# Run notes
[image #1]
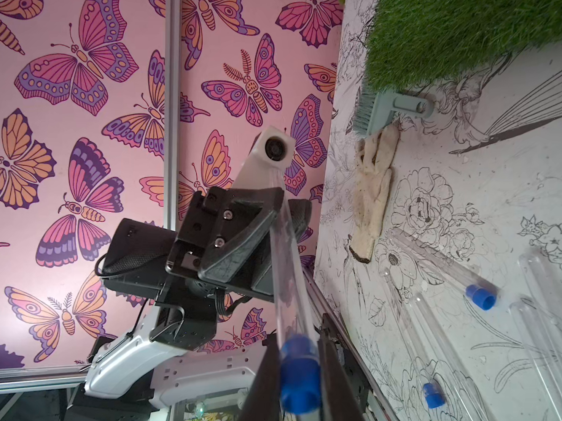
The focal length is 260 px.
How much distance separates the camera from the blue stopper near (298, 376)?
8.0 cm
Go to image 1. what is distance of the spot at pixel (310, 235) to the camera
78.7 cm
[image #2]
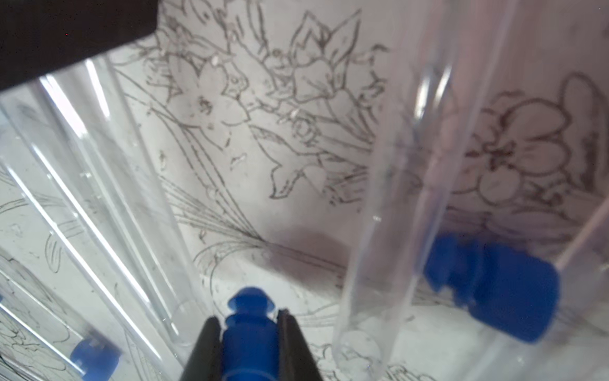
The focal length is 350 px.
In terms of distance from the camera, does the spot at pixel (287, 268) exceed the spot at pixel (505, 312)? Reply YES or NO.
YES
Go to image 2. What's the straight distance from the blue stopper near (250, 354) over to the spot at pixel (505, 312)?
5.3 cm
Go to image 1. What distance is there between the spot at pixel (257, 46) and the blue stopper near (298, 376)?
73.7 cm
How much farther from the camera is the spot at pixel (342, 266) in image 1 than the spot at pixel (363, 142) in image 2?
45.3 cm
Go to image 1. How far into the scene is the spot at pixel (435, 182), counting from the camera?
29.2 cm
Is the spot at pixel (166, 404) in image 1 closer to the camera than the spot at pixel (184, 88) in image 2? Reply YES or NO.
NO
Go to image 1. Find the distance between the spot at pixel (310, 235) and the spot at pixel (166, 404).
50.5 cm
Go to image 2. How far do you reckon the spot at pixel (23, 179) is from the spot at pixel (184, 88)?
8.5 cm
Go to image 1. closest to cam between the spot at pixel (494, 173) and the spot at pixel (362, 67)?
the spot at pixel (494, 173)
